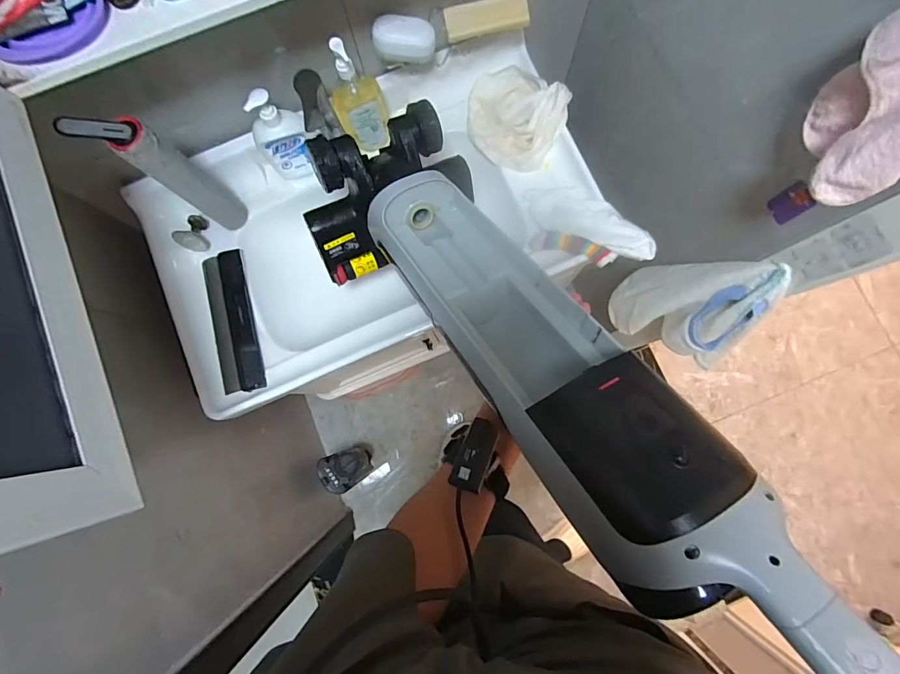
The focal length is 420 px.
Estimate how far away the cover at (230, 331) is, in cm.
79.2
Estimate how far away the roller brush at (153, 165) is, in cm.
69.0
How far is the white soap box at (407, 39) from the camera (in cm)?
67.9
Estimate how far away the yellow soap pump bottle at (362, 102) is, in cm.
72.6
